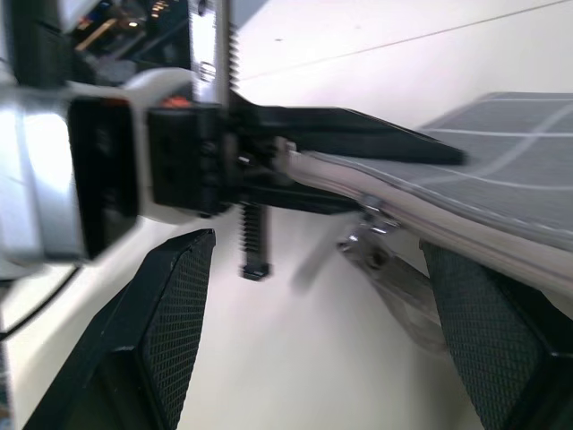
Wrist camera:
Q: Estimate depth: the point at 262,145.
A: About 12.1 centimeters.
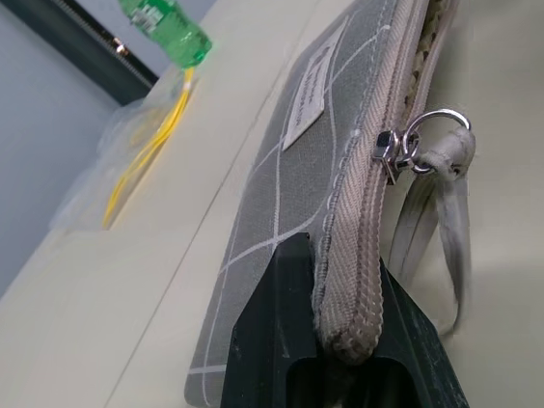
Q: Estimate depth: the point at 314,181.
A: About 11.8 centimeters.
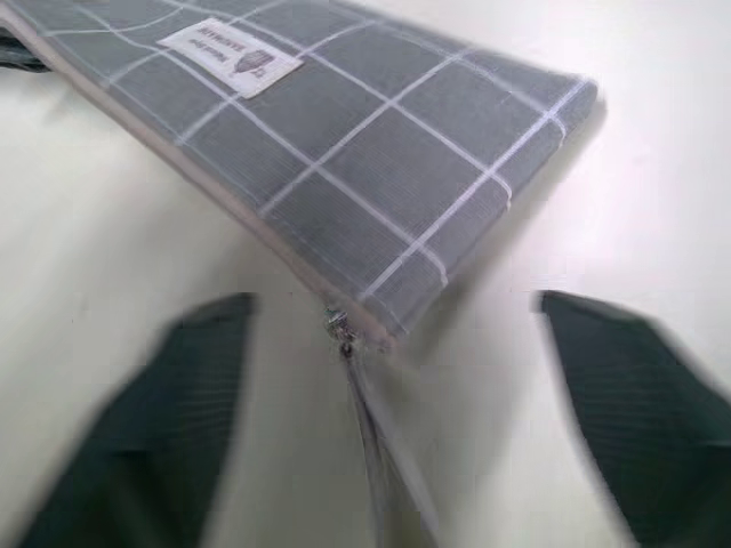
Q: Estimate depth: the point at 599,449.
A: About 7.7 centimeters.
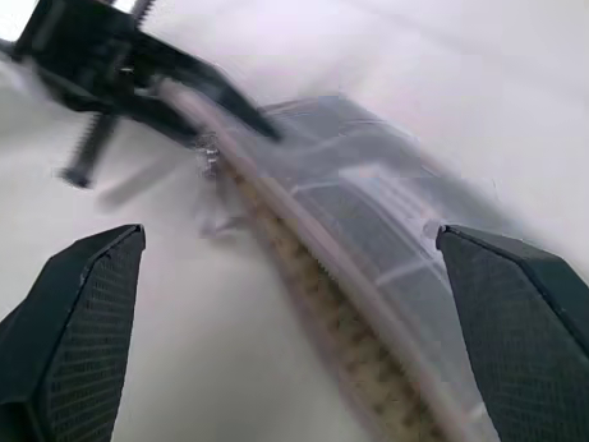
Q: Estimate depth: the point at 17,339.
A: About 6.1 centimeters.
